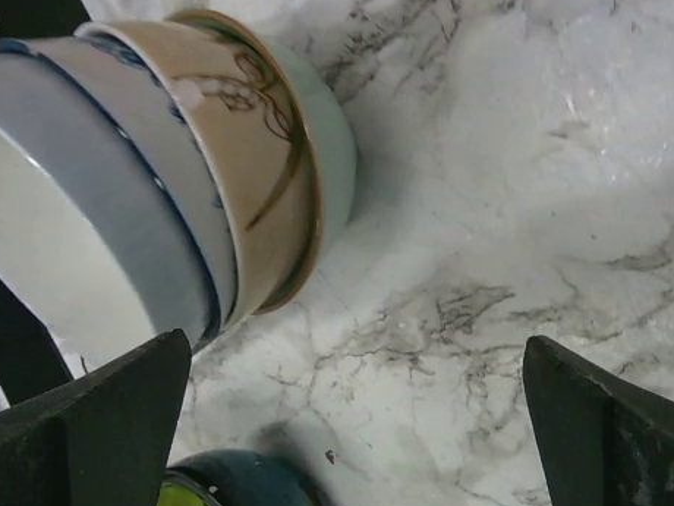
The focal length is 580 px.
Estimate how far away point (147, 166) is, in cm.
15.5
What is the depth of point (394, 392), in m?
0.29
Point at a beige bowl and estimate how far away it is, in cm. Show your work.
Position in the image: (232, 100)
Endpoints: (161, 23), (290, 276)
Apparent span = √((290 − 161)² + (276 − 23)²) = 284 px
Physical span ≈ 9.4 cm
Depth = focal length × physical span ÷ apparent span = 580 × 9.4 ÷ 284 = 19.2 cm
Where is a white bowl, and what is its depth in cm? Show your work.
Position in the image: (109, 71)
Endpoints: (54, 38), (235, 273)
Apparent span = √((235 − 54)² + (273 − 38)²) = 297 px
Physical span ≈ 8.6 cm
Depth = focal length × physical span ÷ apparent span = 580 × 8.6 ÷ 297 = 16.8 cm
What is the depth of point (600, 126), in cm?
19.3
